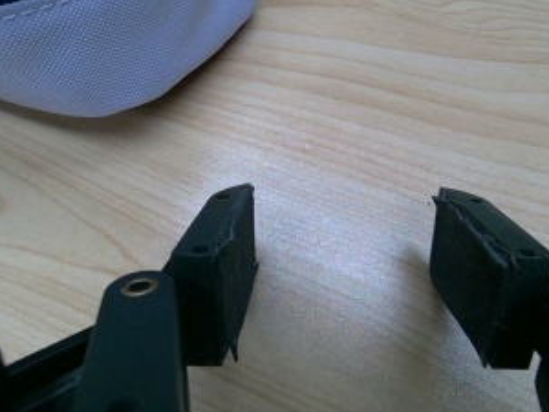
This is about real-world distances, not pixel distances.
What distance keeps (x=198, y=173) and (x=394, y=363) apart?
7.8 centimetres

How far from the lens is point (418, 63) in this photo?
147mm

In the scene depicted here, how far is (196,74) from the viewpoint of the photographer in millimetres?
148

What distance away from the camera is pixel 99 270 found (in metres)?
0.11

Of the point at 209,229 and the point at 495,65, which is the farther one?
the point at 495,65

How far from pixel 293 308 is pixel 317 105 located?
0.07 meters

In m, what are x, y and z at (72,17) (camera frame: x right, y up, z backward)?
(-0.049, 0.046, -0.101)

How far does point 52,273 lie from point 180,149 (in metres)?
0.05

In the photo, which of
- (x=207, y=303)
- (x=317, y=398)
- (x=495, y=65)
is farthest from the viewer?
(x=495, y=65)

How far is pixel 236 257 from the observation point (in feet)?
0.26

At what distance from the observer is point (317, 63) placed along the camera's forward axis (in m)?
0.15

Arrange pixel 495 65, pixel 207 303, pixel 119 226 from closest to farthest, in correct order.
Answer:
pixel 207 303 < pixel 119 226 < pixel 495 65

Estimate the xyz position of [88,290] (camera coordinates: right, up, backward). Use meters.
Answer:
(-0.048, -0.022, -0.109)

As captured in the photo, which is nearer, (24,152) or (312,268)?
(312,268)

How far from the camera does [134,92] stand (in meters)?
0.12

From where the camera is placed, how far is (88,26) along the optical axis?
0.10 m

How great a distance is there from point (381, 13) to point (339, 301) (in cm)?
12.4

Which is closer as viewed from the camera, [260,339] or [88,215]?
[260,339]

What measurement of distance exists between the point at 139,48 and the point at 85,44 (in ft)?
0.05

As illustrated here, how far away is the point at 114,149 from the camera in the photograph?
0.435ft

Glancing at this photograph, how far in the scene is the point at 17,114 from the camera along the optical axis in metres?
0.14

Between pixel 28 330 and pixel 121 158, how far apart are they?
2.15 inches

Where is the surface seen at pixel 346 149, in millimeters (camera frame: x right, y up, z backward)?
(24, 18, -128)
